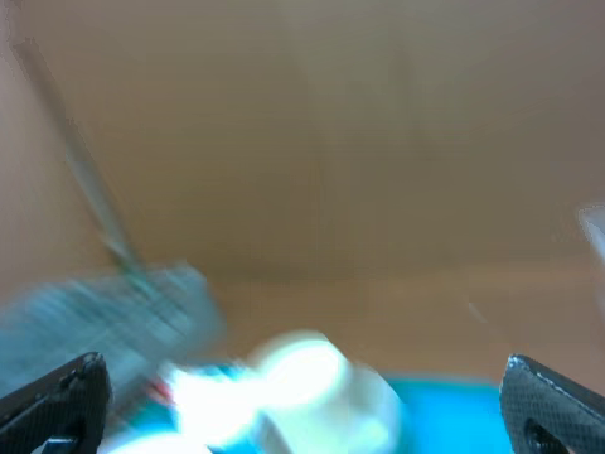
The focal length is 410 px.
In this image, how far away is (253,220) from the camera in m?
0.780

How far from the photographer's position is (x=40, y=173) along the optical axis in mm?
906

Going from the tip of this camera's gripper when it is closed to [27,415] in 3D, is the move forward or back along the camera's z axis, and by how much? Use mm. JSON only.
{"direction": "back", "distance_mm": 27}

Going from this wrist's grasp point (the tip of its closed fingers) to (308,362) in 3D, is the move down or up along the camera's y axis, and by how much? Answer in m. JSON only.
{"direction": "down", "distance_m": 0.085}

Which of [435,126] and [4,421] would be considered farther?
[435,126]

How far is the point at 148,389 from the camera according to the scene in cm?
55.0

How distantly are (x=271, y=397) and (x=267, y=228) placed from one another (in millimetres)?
465

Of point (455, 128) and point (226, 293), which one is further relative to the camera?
point (226, 293)

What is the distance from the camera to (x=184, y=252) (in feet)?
2.983

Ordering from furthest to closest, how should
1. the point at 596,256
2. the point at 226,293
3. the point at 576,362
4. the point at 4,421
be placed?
the point at 226,293
the point at 596,256
the point at 576,362
the point at 4,421

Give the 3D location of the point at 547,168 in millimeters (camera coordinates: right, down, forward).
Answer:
(316, -76, 521)

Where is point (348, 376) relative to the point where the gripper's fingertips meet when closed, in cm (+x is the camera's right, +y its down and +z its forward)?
(3.8, 8.8, 24.1)

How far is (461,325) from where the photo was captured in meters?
0.502

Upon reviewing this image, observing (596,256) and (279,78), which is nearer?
(596,256)

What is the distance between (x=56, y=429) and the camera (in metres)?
0.076

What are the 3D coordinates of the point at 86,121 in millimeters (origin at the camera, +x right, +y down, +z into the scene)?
(-476, -232, 897)

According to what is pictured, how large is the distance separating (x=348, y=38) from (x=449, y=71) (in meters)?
0.147

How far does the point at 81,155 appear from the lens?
3.121 feet

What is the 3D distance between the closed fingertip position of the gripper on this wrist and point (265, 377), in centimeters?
28.4

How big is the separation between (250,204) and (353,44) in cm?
33.7

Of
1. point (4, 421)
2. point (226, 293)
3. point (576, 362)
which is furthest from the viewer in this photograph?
point (226, 293)

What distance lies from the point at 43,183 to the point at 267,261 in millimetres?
549

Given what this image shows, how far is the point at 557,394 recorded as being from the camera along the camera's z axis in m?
0.074

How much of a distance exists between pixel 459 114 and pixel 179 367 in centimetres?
53.6

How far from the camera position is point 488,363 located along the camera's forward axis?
1.394ft

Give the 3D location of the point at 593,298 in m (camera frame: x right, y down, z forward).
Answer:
(0.341, 0.084, 0.475)

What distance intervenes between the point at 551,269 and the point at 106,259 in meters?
0.973
